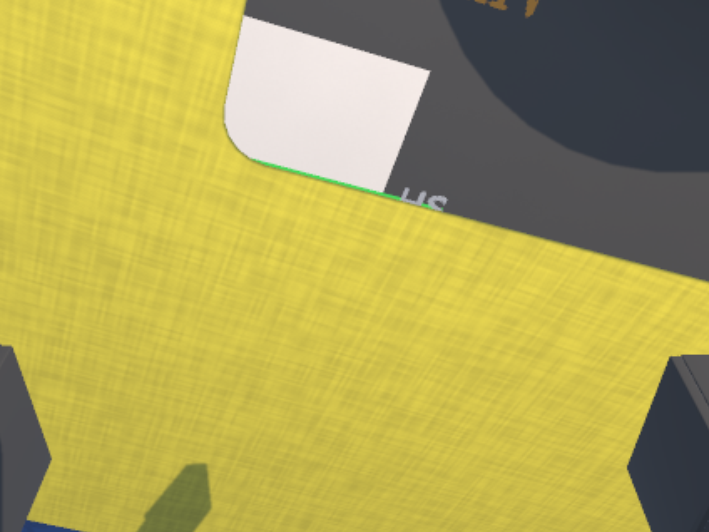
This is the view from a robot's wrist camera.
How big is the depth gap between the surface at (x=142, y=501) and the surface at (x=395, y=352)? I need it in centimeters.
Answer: 4.9 centimetres.
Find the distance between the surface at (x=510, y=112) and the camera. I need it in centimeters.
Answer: 17.2 centimetres.
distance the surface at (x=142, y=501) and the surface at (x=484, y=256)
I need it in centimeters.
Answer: 16.6 centimetres.
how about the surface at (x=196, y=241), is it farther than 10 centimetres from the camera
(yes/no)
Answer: Yes.
